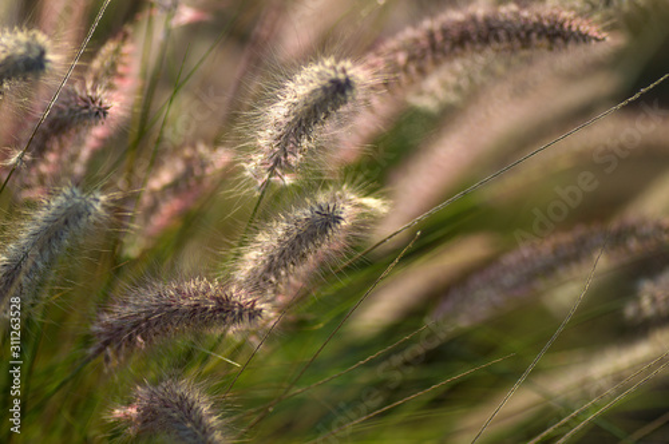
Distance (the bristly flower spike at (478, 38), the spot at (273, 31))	5.5 inches
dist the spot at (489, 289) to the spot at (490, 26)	6.2 inches
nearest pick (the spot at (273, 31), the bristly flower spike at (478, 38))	The bristly flower spike at (478, 38)
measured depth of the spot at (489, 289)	15.1 inches
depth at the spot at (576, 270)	15.4 inches
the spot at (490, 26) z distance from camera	13.1 inches
